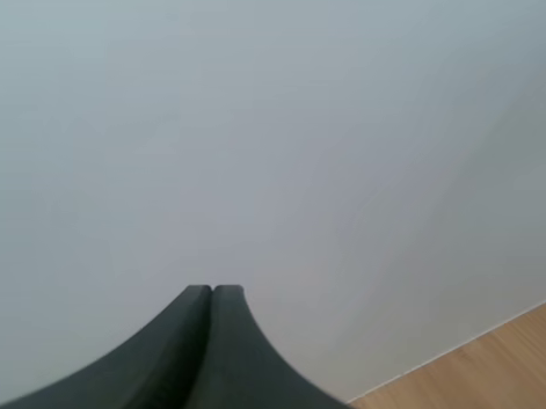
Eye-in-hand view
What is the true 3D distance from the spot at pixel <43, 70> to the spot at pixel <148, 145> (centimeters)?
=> 8.2 centimeters
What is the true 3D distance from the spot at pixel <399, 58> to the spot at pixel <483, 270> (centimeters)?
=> 28.9 centimeters
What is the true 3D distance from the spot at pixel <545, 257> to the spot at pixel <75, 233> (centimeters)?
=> 51.0 centimeters
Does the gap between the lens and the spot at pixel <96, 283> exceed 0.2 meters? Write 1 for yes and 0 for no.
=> 1
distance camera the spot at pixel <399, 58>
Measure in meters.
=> 0.344 meters
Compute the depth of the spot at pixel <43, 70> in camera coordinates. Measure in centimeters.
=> 27.2 centimeters
